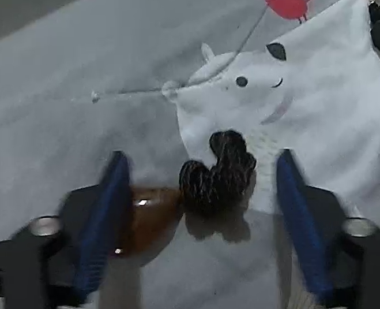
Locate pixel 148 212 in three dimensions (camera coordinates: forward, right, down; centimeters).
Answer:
(12.7, -1.5, 2.1)

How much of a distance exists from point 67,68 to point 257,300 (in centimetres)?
12.3

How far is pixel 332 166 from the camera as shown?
140 mm

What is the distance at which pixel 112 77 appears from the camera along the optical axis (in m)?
0.144

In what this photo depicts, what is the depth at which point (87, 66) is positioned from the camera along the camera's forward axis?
14.5cm

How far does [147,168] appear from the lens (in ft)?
0.451

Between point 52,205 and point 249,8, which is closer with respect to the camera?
point 52,205

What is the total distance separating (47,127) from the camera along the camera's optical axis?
13.9cm

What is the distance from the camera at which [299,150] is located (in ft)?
0.463

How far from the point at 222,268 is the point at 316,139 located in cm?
6.4

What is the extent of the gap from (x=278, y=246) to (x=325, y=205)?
0.156 ft

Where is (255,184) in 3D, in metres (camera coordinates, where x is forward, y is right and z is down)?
(0.138, 0.025, 0.012)

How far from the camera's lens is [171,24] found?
150 mm

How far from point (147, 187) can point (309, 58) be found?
90 mm

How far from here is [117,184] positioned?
10.3 cm
